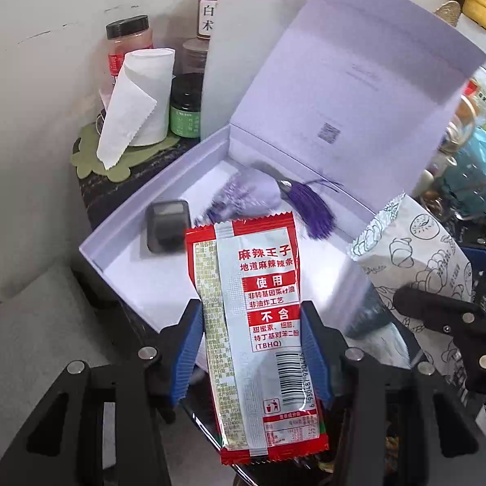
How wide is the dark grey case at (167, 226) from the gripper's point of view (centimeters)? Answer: 5.0 cm.
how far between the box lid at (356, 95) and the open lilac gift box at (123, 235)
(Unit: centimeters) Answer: 31.7 cm.
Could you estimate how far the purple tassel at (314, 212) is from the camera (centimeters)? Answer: 31.7 cm.
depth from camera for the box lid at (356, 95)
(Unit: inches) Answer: 9.9 in.
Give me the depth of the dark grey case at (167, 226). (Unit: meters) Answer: 0.255 m.
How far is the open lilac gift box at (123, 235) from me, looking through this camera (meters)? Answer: 0.252 m.
